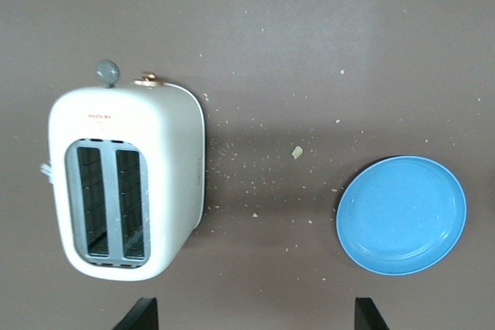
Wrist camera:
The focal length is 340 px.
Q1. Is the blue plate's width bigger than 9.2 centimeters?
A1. Yes

